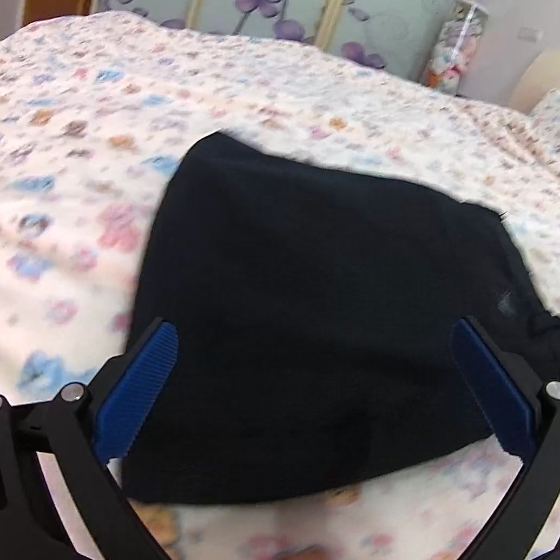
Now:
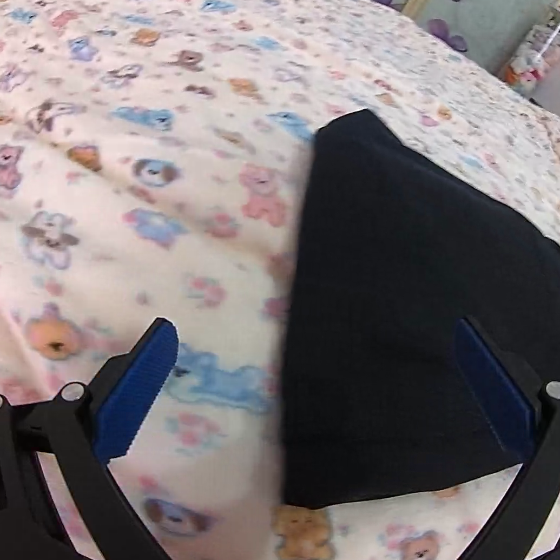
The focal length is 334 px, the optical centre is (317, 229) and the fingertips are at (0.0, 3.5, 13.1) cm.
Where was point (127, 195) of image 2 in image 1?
[13, 246]
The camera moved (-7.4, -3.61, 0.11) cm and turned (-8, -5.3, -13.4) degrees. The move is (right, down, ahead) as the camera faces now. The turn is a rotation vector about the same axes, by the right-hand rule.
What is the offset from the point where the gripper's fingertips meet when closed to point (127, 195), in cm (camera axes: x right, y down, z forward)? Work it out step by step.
Match in image 1: (13, 246)
Lens distortion: too large to triangulate
Depth by eye ≈ 16.1 cm
Right of the camera ≈ -10.4 cm
Down from the camera ≈ -1.9 cm
From the fingertips = (right, down, depth) − fingertips = (-10.4, -1.9, 16.1) − (0.0, 3.5, 13.1) = (-10.4, -5.4, 3.0) cm
Between the fingers? no
